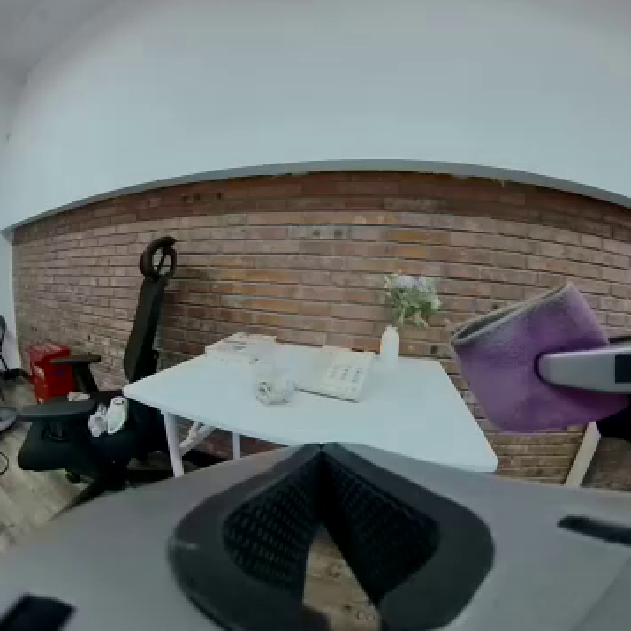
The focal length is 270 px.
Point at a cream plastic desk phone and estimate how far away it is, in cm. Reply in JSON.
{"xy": [338, 372], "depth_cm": 67.5}
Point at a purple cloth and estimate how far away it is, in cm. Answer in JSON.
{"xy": [499, 345], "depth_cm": 19.9}
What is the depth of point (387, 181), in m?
0.923
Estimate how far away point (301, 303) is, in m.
1.055
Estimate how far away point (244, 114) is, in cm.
87.3
